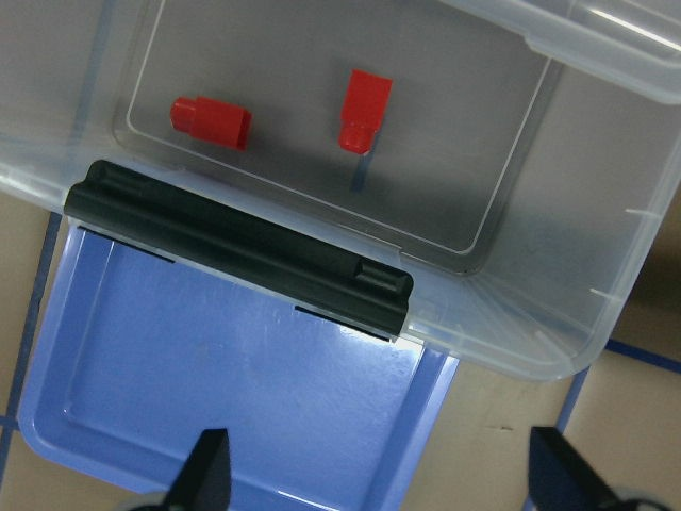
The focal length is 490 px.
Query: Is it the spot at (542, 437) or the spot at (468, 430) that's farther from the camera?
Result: The spot at (468, 430)
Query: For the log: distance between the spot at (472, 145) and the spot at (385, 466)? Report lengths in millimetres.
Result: 286 mm
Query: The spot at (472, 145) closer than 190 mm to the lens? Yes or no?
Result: No
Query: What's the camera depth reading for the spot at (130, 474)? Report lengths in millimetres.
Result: 413 mm
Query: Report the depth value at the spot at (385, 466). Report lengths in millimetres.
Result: 433 mm
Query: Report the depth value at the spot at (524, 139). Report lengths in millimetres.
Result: 398 mm
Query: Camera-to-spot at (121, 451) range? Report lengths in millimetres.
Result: 427 mm
